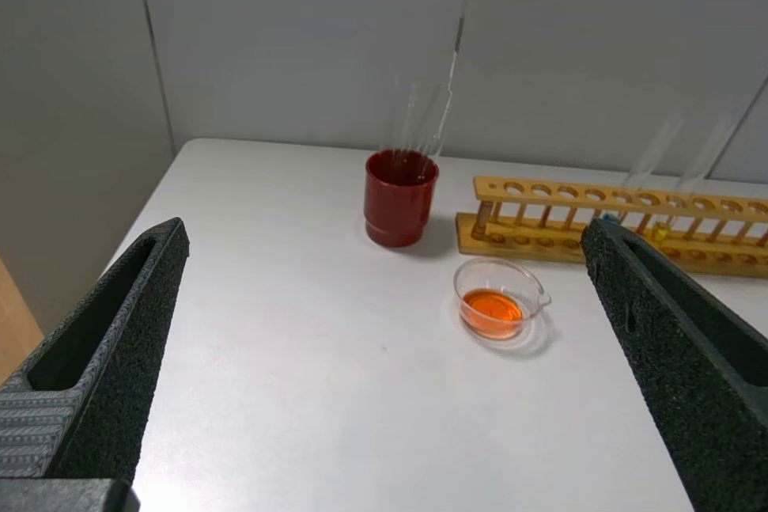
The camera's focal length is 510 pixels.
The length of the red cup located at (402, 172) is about 112mm.
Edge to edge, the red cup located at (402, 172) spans 73mm.
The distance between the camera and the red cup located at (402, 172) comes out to 599mm.
